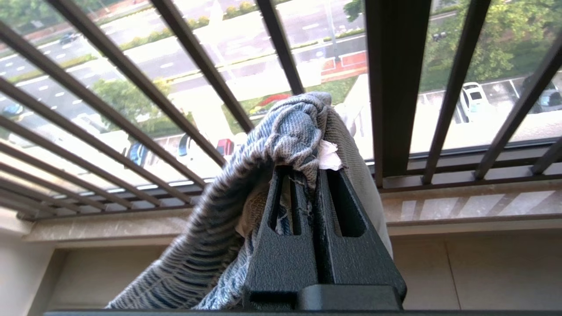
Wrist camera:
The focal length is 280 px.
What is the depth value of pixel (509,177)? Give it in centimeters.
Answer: 79.7 cm.
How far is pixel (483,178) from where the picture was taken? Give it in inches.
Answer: I'd say 32.2 in.
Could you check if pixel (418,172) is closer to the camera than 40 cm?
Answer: no
